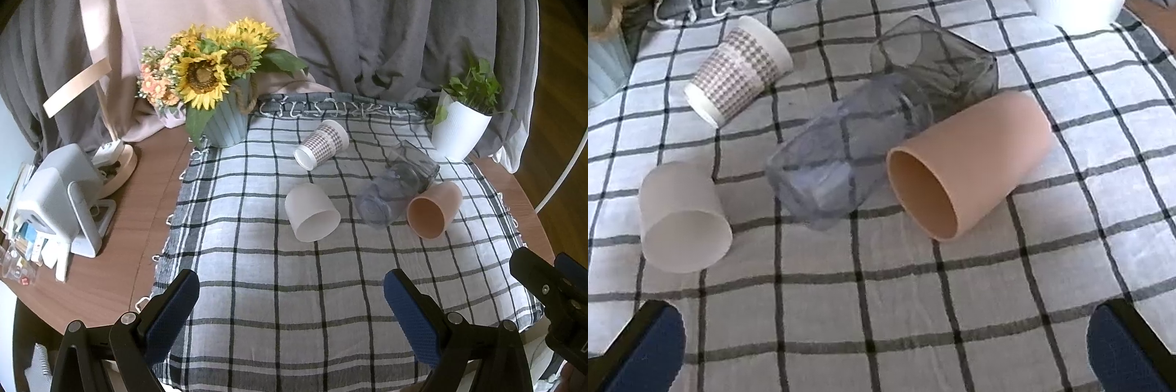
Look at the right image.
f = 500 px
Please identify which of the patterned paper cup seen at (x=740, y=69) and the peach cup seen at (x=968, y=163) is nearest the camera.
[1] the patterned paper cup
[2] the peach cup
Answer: [2]
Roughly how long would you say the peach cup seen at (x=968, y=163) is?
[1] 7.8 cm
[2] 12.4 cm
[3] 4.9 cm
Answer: [2]
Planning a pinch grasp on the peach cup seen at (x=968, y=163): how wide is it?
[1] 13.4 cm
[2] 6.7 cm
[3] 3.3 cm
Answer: [2]
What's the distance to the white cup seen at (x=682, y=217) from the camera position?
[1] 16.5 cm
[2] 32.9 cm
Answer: [2]
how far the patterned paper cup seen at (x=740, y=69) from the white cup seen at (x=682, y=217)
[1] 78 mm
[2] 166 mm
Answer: [2]
